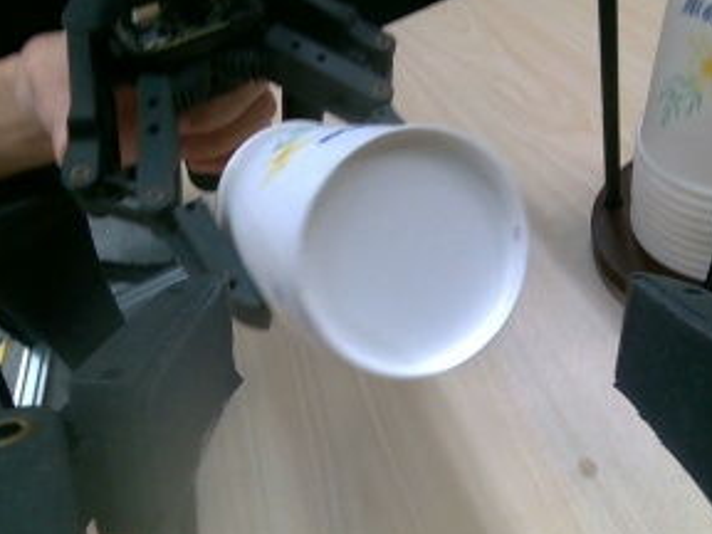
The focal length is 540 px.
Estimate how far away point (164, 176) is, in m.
0.156
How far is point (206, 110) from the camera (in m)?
0.205
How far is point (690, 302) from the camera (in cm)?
8.1
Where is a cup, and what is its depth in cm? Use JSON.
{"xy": [369, 213], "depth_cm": 10.9}
